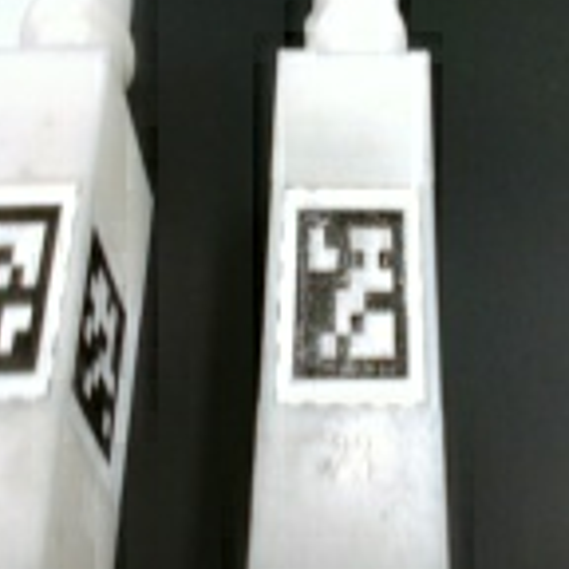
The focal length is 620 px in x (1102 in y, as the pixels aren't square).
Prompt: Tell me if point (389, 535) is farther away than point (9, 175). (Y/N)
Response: N

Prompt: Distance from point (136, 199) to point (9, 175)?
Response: about 2.7 centimeters

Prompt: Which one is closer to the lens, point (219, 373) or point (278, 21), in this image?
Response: point (219, 373)

